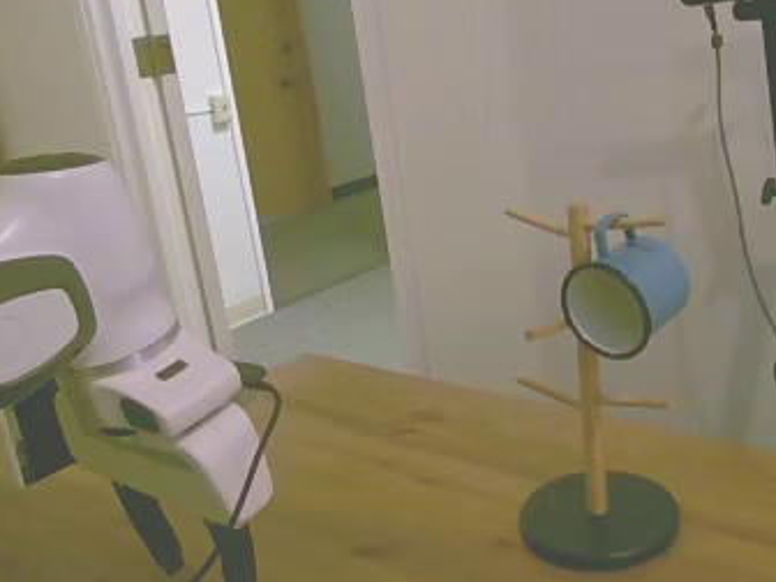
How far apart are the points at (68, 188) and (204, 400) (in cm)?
15.8
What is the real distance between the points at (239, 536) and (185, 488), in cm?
6.2
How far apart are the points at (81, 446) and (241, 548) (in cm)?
15.2
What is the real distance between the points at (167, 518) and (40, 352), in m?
0.25
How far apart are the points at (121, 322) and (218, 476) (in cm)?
11.8
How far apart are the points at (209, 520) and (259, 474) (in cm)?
6.3
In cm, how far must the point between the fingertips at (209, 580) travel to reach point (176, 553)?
4.2
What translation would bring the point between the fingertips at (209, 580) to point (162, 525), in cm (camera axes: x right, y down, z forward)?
-3.9, -4.0, 1.1
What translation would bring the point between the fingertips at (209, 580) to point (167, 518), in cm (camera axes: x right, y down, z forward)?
-3.7, -4.5, 1.4
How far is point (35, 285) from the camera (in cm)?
52.2
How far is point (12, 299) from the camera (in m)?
0.51
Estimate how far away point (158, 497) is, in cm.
71.1
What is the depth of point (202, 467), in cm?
58.1
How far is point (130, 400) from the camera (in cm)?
57.9
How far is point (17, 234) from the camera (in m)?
0.54
